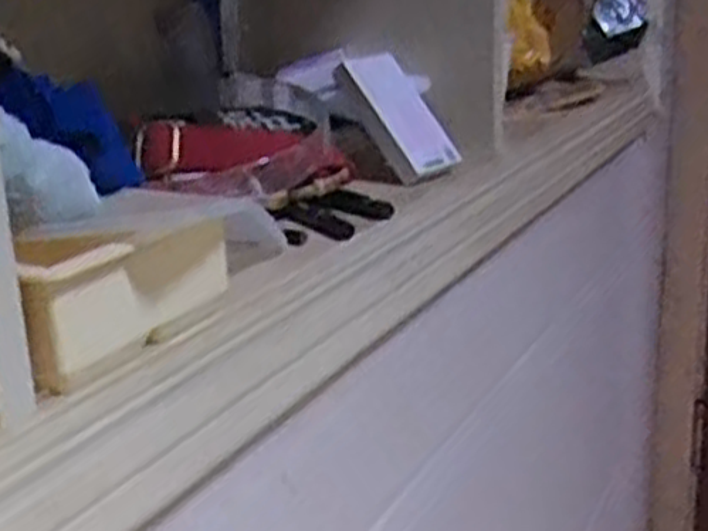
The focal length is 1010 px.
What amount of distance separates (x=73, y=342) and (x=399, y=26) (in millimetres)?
469

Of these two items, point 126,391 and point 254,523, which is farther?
point 254,523

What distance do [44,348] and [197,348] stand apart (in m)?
0.090

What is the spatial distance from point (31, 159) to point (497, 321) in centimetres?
112.5

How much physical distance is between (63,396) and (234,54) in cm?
50.5

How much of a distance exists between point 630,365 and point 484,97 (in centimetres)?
90.2

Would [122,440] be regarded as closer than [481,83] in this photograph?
Yes

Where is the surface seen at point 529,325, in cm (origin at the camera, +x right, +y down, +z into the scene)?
(25.2, 8.6, 145.0)

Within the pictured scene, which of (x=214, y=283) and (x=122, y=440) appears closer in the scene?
(x=122, y=440)

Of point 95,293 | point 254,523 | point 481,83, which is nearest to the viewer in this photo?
point 95,293

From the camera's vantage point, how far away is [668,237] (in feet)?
4.636

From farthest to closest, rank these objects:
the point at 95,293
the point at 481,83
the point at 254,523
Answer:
the point at 254,523 > the point at 481,83 > the point at 95,293

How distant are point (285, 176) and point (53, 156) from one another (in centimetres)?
21.1

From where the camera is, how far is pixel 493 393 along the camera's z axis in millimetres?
1466

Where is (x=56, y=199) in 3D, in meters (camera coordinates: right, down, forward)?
(-0.107, -0.024, 0.365)

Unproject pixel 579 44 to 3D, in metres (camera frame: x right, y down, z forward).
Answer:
(0.237, -0.232, 1.063)

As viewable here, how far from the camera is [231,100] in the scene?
72.1 centimetres

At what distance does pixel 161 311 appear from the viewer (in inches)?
15.19

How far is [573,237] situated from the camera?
55.63 inches

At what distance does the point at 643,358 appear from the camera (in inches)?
61.13

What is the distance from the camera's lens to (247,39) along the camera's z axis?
79.9 centimetres

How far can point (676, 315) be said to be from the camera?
1.510m

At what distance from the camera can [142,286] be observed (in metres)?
0.375
